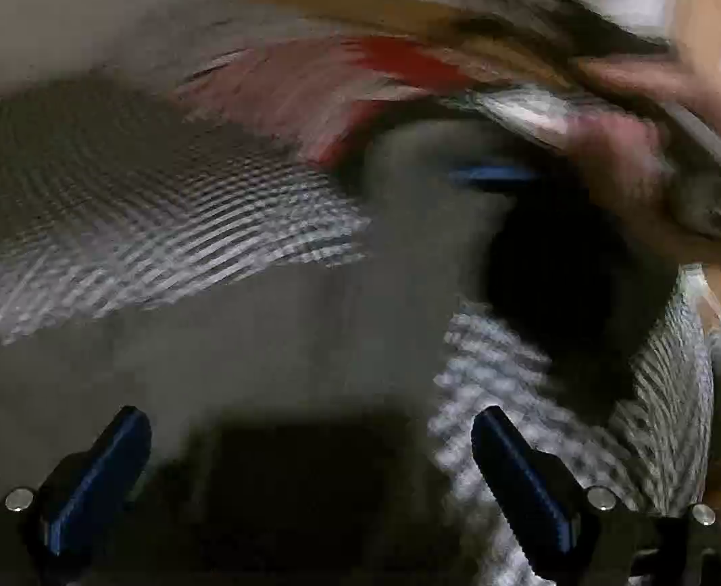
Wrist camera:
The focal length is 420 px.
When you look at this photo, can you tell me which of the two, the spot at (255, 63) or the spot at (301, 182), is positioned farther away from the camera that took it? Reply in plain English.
In this photo, of the spot at (255, 63) and the spot at (301, 182), the more distant one is the spot at (255, 63).
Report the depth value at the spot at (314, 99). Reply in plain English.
The image puts the spot at (314, 99) at a depth of 18.1 inches.
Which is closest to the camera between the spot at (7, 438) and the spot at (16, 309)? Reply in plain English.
Looking at the spot at (7, 438) and the spot at (16, 309), the camera sits closer to the spot at (7, 438).
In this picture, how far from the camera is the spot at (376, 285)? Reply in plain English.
From where the picture was taken, the spot at (376, 285) is about 9.9 inches away.
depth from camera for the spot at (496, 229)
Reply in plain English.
Looking through the camera, the spot at (496, 229) is about 10.0 inches away.
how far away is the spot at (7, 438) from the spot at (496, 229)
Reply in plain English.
Measured in 3D, the distance from the spot at (496, 229) to the spot at (7, 438) is 11.2 inches.
